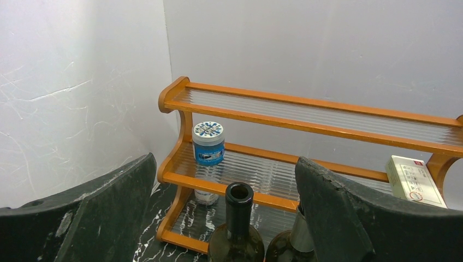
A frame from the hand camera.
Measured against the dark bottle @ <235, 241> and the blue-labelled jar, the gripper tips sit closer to the dark bottle.
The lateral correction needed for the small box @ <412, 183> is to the right.
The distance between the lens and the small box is 39.3 cm.
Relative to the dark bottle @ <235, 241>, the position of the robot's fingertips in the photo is higher.
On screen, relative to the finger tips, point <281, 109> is higher.
